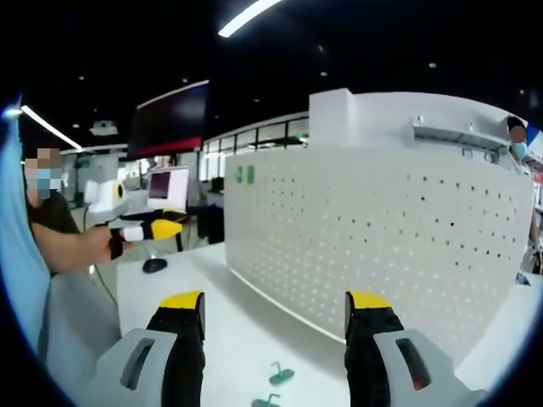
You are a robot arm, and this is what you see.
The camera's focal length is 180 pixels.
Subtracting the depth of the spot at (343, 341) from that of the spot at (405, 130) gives 62 inches.
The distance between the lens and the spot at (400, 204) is 8 inches.
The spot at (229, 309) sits 15 inches from the camera.
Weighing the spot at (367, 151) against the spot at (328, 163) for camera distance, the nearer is the spot at (367, 151).
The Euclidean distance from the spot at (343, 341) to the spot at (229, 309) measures 11 inches.
